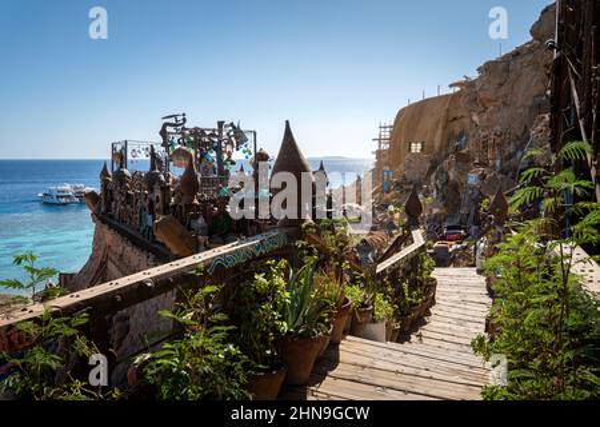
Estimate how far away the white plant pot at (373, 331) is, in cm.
550.8
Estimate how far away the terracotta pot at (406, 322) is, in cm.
679.7
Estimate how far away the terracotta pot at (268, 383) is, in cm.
297.5
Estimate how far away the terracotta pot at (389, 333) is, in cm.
606.6
